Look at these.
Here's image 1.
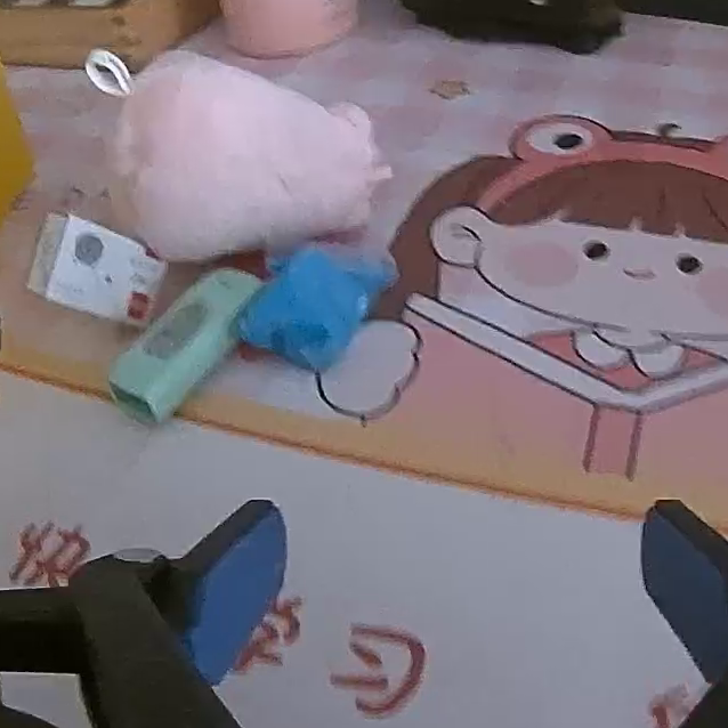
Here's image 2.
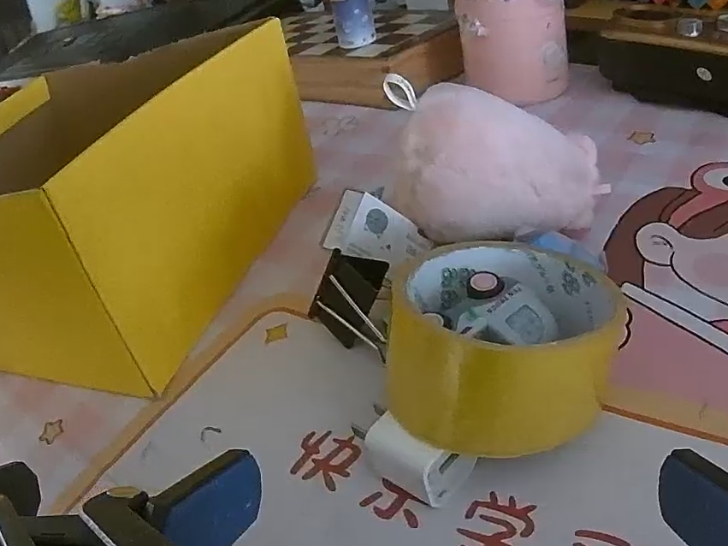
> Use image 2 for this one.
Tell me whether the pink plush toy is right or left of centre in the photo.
Right.
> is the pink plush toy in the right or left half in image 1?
Left.
